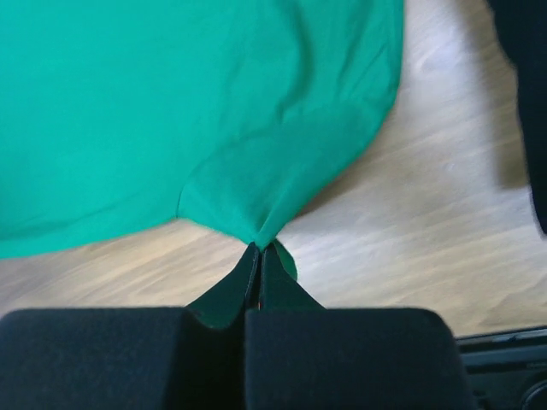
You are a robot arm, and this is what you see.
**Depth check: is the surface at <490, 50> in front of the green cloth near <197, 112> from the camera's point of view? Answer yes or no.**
Yes

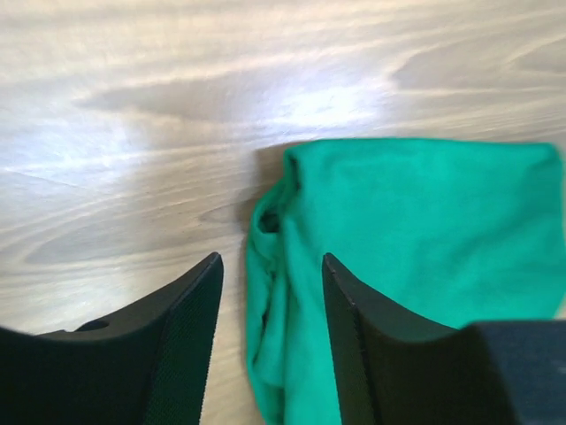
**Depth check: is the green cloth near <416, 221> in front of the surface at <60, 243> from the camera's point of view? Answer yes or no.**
No

